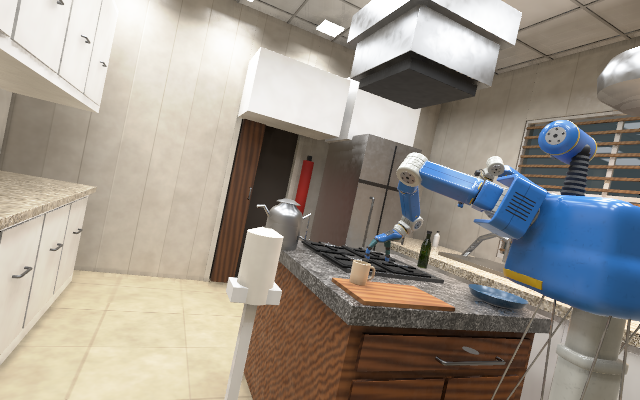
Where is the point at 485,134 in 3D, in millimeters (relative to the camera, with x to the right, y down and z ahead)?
(2061, -816, 4309)

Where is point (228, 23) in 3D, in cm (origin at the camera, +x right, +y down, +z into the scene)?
(-102.5, -197.7, 387.4)

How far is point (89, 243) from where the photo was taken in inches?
140.28

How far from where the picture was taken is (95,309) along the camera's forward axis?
2.780 meters

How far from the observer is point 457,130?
187.14 inches

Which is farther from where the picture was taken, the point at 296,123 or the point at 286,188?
the point at 286,188

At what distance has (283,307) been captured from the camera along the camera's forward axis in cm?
188.7

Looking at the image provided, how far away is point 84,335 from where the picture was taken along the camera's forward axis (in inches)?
93.31

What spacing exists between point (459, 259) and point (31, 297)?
3.266m

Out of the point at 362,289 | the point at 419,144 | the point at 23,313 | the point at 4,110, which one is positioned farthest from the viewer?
the point at 419,144

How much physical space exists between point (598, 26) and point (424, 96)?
218.2cm

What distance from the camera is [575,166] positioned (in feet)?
3.707

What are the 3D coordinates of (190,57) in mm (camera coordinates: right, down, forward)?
(-1407, -1548, 3758)

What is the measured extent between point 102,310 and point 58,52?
1.944 meters

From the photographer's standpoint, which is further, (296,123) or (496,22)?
(296,123)

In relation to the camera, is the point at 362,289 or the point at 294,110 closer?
the point at 362,289

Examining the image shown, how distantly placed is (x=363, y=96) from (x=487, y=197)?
3035 mm

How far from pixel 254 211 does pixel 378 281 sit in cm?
282.9

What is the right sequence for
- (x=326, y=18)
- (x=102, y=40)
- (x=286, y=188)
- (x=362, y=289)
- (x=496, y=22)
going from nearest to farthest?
(x=362, y=289)
(x=496, y=22)
(x=102, y=40)
(x=326, y=18)
(x=286, y=188)

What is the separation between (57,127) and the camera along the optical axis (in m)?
3.361

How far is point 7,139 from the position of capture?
322.2 cm

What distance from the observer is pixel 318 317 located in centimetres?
149.5

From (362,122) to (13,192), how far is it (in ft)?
10.156
